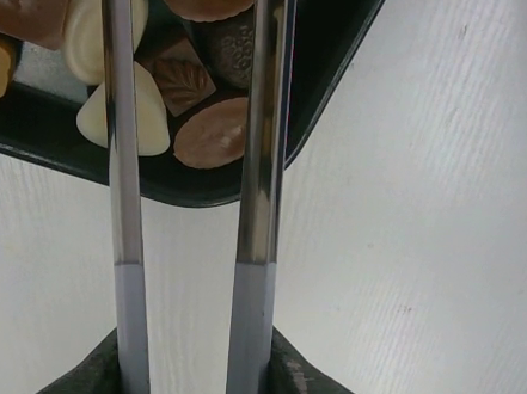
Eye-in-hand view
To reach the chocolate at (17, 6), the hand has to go left.
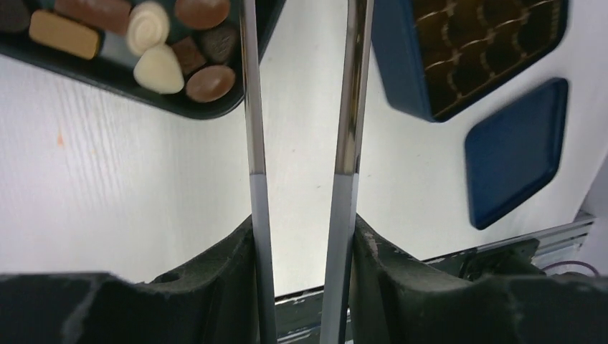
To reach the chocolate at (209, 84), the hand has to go left.
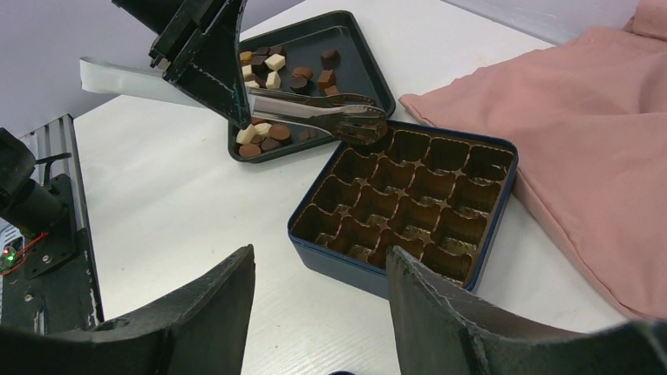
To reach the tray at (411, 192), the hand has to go right.
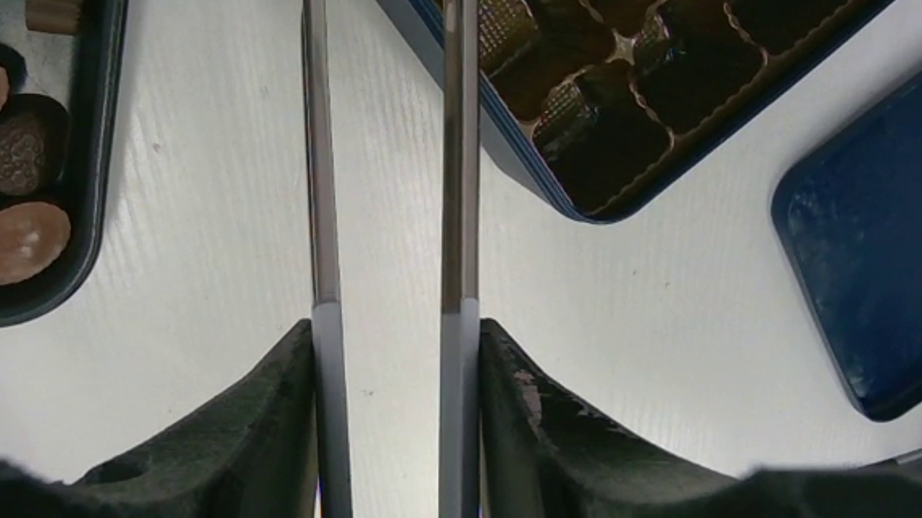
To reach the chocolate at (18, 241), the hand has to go left.
